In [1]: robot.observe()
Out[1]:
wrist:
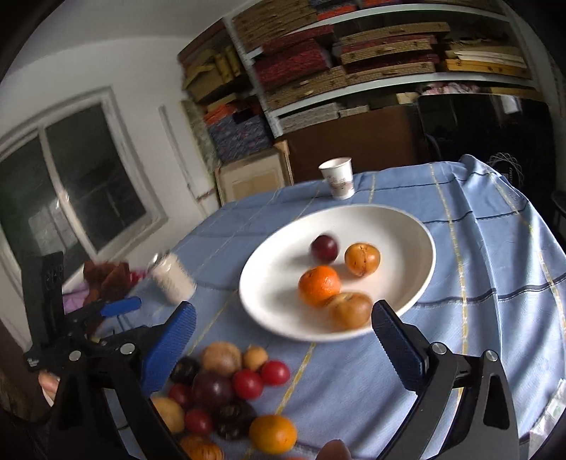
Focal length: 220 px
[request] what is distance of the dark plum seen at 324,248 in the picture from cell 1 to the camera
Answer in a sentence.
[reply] The dark plum seen at 324,248 in the picture from cell 1 has a depth from the camera of 28.3cm.
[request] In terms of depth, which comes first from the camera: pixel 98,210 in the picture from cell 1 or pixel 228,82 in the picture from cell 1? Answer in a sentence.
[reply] Between pixel 228,82 in the picture from cell 1 and pixel 98,210 in the picture from cell 1, the nearer to the camera turns out to be pixel 98,210 in the picture from cell 1.
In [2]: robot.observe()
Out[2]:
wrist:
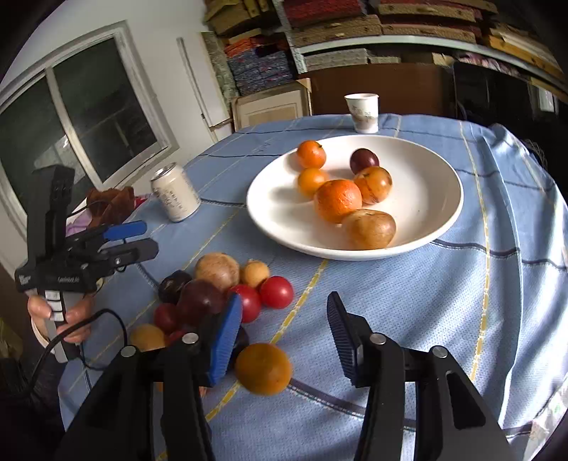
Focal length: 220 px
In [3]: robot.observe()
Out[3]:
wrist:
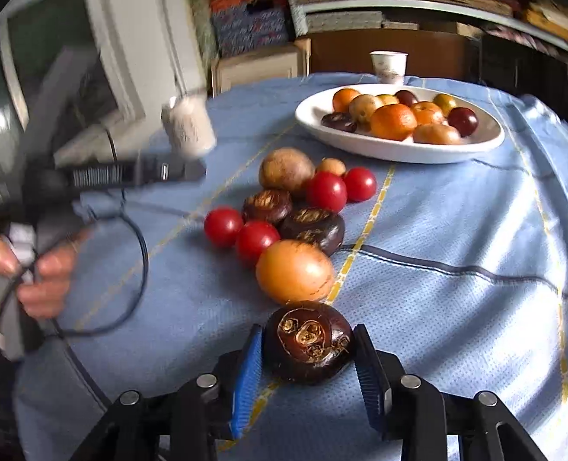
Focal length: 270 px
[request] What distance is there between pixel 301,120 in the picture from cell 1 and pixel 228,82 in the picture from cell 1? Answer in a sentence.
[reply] From pixel 301,120 in the picture from cell 1 to pixel 228,82 in the picture from cell 1 it is 67.4cm.
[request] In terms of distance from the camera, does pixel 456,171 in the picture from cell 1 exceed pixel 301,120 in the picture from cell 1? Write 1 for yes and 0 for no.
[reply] 0
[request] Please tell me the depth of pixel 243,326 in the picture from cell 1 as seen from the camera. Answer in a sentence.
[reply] The depth of pixel 243,326 in the picture from cell 1 is 26.4cm.
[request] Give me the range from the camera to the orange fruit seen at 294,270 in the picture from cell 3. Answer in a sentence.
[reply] Measured from the camera, the orange fruit seen at 294,270 in the picture from cell 3 is 13.0cm away.
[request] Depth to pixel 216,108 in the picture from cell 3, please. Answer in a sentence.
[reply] Pixel 216,108 in the picture from cell 3 sits 57.7cm from the camera.
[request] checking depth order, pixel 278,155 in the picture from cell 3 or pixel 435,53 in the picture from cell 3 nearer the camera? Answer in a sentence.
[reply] Of pixel 278,155 in the picture from cell 3 and pixel 435,53 in the picture from cell 3, the shallower in depth is pixel 278,155 in the picture from cell 3.
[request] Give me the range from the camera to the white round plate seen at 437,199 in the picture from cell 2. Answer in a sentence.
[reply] The white round plate seen at 437,199 in the picture from cell 2 has a depth from the camera of 19.9cm.
